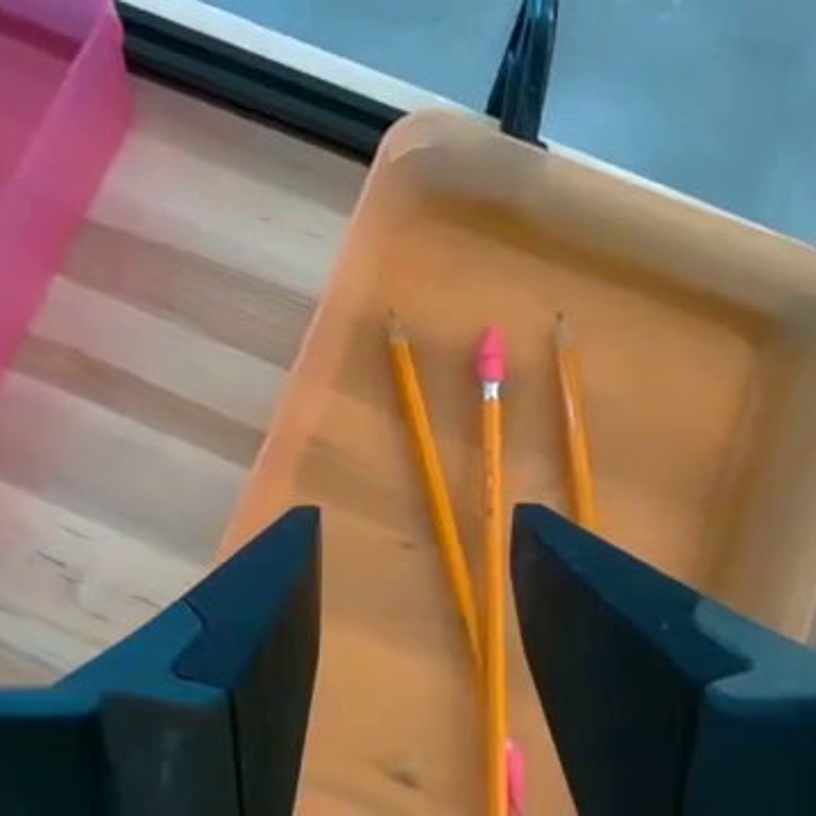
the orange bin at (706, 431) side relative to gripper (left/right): right
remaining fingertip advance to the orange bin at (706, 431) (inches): 7
